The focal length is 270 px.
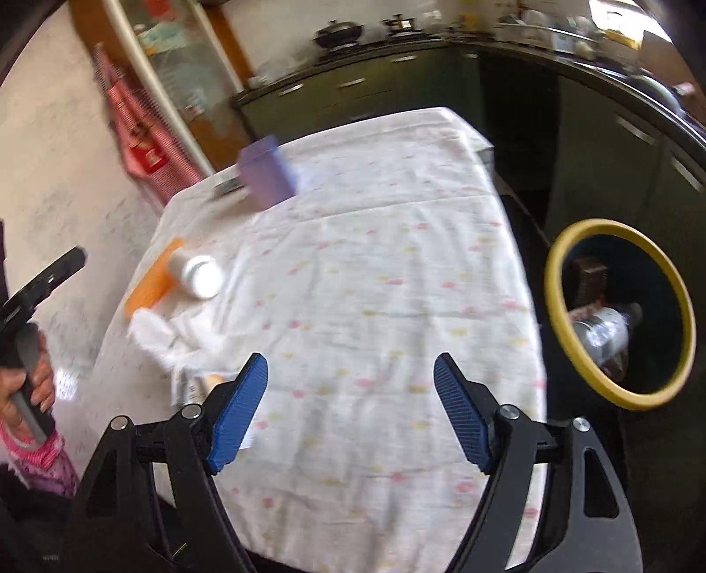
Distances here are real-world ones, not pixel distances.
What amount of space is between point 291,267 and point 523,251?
3.391ft

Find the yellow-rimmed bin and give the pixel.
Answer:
(618, 318)

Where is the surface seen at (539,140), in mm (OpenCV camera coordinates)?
(685, -536, 692)

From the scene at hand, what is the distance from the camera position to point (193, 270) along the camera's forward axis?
0.249 m

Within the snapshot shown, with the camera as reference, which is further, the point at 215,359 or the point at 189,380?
the point at 215,359

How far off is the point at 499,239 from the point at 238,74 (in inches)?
75.37

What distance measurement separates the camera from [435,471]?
12.5 cm

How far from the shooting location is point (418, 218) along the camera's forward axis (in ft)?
0.816

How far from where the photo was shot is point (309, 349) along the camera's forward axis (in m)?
0.202

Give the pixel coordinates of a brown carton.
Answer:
(589, 280)

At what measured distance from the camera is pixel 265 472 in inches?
5.94

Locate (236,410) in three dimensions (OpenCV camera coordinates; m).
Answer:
(-0.039, 0.042, 0.080)

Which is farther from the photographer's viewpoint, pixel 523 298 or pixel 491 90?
pixel 491 90

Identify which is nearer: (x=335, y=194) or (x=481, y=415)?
(x=481, y=415)

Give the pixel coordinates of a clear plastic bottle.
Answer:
[600,334]

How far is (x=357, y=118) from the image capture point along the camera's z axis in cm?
134.3

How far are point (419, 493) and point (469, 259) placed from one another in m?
0.174

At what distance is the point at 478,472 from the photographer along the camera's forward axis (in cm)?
11.6

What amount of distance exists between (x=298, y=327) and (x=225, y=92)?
1616 millimetres

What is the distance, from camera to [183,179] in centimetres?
93.0
